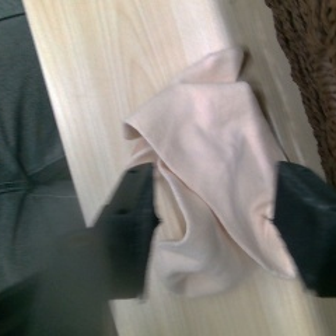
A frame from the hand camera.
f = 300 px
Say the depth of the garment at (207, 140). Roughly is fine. approx. 20 cm
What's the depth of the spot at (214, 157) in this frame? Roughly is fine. approx. 20 cm
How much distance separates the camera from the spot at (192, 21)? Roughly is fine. approx. 22 cm
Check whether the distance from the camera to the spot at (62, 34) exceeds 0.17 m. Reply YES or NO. YES
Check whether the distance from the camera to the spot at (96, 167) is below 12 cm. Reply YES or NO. NO
